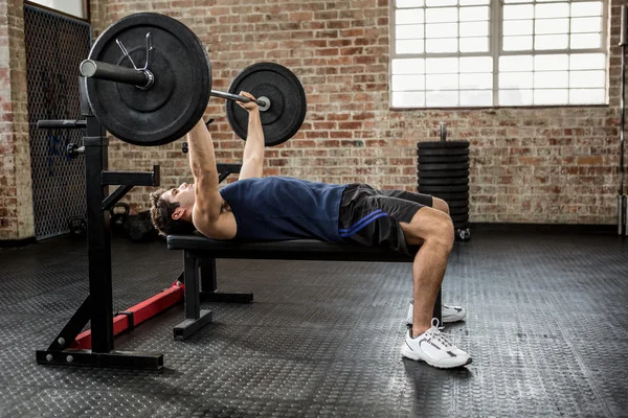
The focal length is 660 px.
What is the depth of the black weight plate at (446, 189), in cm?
513.3
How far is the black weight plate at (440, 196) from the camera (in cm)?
512.9
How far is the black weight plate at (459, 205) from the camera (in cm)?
512.1
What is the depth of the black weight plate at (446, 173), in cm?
512.9
